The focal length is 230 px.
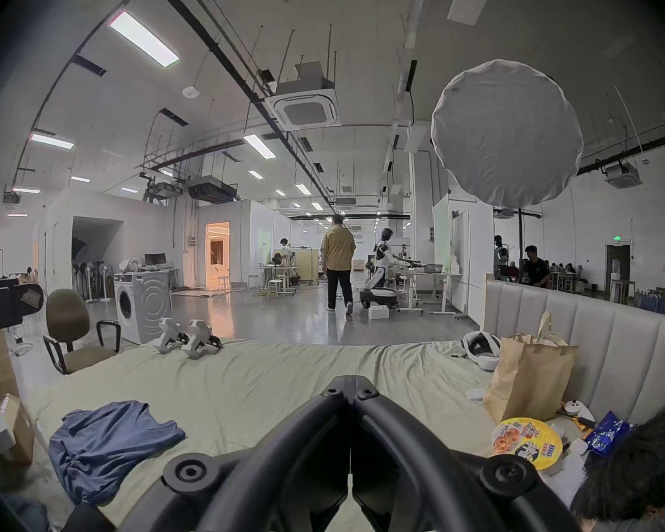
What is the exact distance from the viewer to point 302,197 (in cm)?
793.9

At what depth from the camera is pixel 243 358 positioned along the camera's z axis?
99.6 centimetres

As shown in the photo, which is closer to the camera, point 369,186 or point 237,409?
point 237,409

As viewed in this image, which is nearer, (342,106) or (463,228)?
(463,228)

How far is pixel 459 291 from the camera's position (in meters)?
3.73

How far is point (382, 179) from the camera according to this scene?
26.927ft

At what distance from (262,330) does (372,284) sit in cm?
235.7

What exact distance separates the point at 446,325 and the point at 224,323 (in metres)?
3.44

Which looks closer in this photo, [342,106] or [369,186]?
[342,106]

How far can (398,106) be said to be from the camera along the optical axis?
164.95 inches

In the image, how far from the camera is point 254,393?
69.5 cm

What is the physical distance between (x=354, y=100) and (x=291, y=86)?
321.5 centimetres

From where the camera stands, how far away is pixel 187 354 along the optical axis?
37.23 inches

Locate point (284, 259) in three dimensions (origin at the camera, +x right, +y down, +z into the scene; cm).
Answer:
(-141.6, -18.8, 671.9)

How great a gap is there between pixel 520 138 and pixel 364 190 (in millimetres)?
8255

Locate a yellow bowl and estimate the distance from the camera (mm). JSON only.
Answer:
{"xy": [524, 440], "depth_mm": 287}

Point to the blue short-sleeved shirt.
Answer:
[108,443]

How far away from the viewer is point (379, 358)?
980 mm

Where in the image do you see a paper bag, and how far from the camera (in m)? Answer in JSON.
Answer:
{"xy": [529, 376], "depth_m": 0.395}

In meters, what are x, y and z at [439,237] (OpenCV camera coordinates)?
(2.133, -0.604, 4.257)
